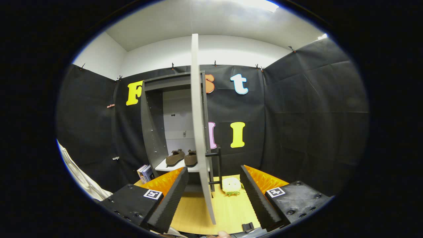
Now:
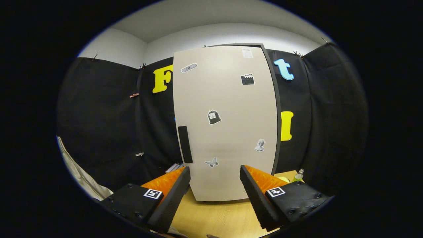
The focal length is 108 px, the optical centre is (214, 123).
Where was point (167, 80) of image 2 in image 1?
[138, 95]
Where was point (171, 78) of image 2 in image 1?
[141, 93]
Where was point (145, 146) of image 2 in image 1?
[120, 151]
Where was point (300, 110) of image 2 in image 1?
[252, 120]
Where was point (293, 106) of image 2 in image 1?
[246, 117]
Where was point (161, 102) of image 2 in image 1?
[132, 113]
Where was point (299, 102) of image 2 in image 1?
[252, 113]
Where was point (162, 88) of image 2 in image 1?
[133, 101]
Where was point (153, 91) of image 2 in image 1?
[126, 103]
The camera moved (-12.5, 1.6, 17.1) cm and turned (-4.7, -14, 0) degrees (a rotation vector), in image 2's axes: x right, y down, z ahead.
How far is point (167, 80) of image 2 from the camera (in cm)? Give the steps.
Same point in image 1: (138, 95)
Lens distortion: too large to triangulate
Depth by eye ≈ 78.4 cm
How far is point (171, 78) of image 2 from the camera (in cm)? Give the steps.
Same point in image 1: (141, 93)
Lens distortion: too large to triangulate
Depth by eye ≈ 77.7 cm
